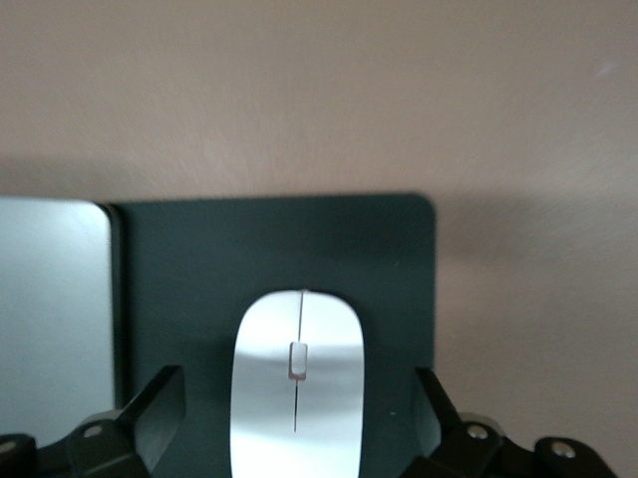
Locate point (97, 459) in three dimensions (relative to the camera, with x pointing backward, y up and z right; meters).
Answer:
(-0.093, -0.053, -0.055)

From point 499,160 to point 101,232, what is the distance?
0.607 feet

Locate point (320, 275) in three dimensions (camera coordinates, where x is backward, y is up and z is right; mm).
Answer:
(-184, -15, -1)

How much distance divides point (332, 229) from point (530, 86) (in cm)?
11.1

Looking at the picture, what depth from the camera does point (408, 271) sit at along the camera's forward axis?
0.183m

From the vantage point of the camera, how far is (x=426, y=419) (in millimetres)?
129

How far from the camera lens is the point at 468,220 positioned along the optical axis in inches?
7.11

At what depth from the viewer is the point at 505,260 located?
182 mm

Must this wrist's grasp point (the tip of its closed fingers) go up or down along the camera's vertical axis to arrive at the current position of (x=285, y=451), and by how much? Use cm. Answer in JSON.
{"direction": "down", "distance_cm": 3.6}

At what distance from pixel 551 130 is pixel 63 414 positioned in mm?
267

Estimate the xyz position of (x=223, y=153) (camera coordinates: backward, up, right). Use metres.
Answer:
(-0.180, 0.042, -0.046)

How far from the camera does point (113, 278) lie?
17.7 cm

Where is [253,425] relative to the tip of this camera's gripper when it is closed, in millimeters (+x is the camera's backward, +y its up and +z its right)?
(-14, -23, -21)

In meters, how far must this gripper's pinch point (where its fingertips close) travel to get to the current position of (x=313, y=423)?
0.027

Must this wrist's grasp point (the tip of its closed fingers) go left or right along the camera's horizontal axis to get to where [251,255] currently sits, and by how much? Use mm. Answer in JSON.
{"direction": "left", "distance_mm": 23}

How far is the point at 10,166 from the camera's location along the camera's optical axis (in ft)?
0.602

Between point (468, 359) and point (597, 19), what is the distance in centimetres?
16.5

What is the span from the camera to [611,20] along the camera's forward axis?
0.555 ft

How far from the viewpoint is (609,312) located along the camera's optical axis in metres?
0.184

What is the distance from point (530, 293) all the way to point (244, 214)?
14.1 cm

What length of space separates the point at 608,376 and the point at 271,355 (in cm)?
16.4

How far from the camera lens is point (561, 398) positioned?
7.44 inches
